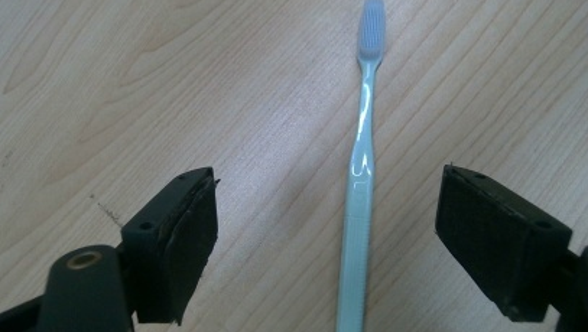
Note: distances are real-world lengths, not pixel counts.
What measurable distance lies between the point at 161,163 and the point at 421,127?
0.451ft

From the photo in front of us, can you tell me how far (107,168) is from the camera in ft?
0.58

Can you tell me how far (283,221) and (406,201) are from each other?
62 millimetres

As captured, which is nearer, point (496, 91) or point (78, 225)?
point (496, 91)

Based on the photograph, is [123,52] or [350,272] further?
[123,52]

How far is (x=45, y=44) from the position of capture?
18.1 centimetres

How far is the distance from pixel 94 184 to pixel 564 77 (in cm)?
24.6

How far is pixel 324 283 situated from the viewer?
0.525 feet

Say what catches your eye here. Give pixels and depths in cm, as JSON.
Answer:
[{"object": "toothbrush", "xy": [361, 189], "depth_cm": 15.3}]

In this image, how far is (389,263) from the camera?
0.15 metres

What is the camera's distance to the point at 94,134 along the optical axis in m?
0.18

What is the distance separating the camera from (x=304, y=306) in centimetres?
16.1

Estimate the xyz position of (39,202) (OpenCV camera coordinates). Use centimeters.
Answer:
(-14.9, 2.2, 18.3)

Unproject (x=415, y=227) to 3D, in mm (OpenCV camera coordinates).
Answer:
(60, 30, 153)

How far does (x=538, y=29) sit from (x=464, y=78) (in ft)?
0.13

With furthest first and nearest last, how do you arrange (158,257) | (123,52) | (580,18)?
(123,52)
(580,18)
(158,257)

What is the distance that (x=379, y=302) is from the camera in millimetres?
156

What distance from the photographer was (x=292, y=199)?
0.16 meters
